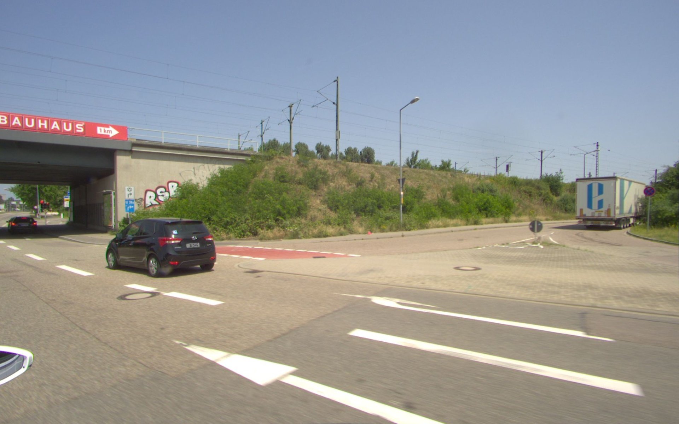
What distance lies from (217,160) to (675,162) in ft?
128

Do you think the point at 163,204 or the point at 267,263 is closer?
the point at 267,263

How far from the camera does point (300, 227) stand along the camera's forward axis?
22.1 metres

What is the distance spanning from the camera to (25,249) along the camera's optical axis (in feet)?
54.8

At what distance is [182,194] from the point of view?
25.8 metres

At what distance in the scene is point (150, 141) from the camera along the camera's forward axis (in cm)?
2765

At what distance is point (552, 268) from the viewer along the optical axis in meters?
10.4

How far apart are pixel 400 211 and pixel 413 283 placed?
2160cm

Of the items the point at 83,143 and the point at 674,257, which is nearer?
the point at 674,257

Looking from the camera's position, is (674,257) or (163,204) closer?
(674,257)

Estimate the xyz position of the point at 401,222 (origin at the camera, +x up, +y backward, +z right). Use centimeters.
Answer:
(-25, -2465, 441)

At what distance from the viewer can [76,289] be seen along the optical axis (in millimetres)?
7954

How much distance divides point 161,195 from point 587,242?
29.0m

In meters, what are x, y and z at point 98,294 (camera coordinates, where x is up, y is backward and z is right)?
(-1.56, -7.41, -5.14)

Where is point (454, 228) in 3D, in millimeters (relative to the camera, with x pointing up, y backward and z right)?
(-753, -26987, 8910)

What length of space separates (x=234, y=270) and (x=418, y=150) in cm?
5045

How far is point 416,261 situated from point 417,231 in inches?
495

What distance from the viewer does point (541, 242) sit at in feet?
61.6

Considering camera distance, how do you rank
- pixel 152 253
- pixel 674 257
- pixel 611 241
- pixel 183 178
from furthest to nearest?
pixel 183 178, pixel 611 241, pixel 674 257, pixel 152 253

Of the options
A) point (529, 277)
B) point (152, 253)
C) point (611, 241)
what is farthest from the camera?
point (611, 241)

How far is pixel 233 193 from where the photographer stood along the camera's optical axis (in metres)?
24.1

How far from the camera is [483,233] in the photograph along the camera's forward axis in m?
24.4

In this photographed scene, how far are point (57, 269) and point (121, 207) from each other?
1685 cm
